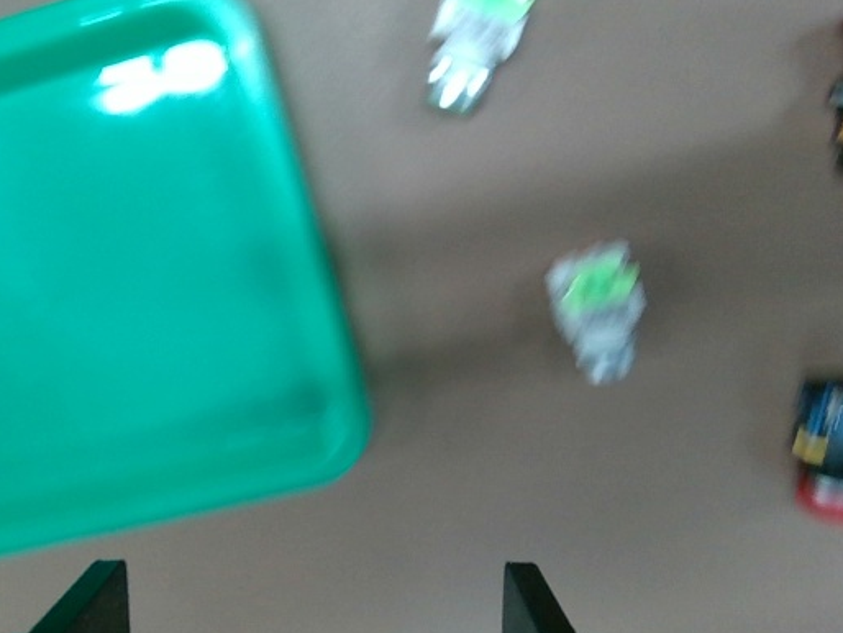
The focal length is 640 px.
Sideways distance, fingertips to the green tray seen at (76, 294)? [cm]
It's 14.7 cm left.

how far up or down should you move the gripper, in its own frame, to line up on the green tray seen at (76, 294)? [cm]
The gripper should go 6.8 cm up.

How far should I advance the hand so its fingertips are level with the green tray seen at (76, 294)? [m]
Around 0.196 m to go.

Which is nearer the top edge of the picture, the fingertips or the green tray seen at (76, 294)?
The green tray seen at (76, 294) is closer to the top edge than the fingertips.

